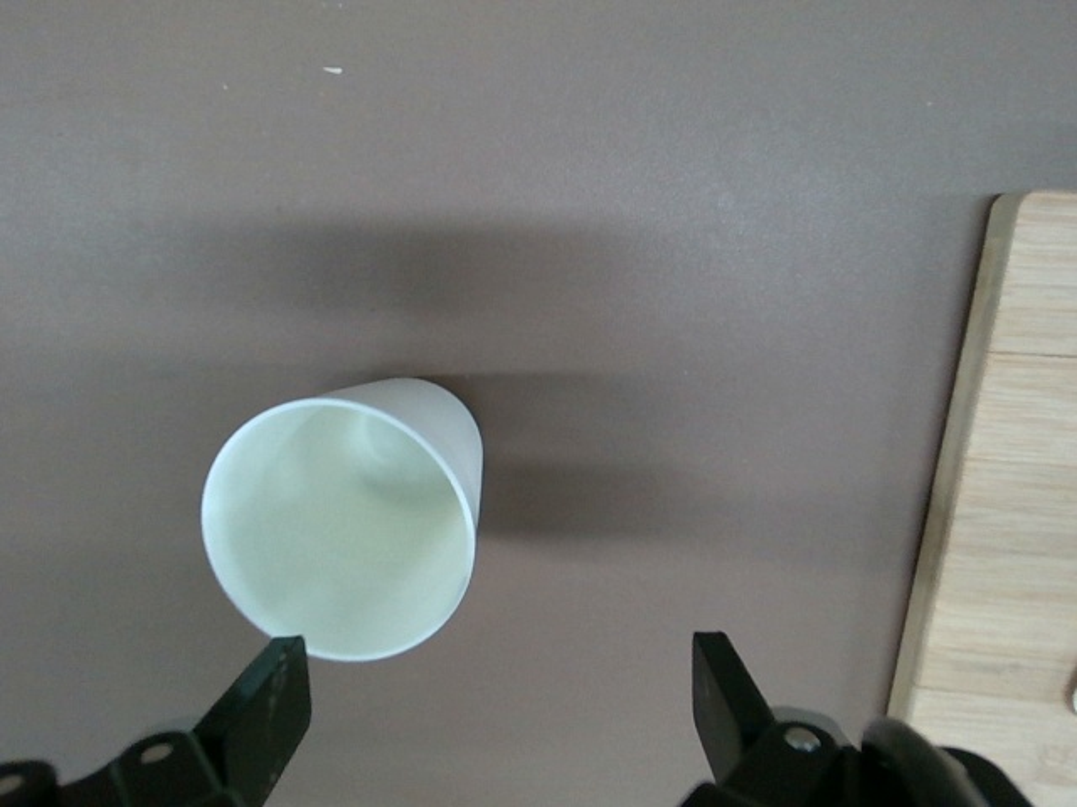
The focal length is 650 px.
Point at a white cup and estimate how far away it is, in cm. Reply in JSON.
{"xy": [345, 545], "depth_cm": 22.1}
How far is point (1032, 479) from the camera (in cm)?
22.6
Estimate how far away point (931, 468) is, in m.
0.24
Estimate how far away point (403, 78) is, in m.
0.22
